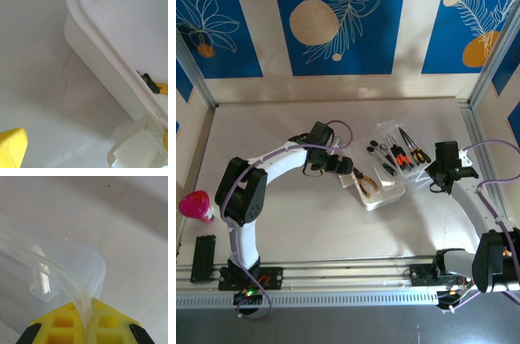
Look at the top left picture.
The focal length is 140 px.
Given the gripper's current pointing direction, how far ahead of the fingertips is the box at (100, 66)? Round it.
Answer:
About 0.06 metres along the axis.
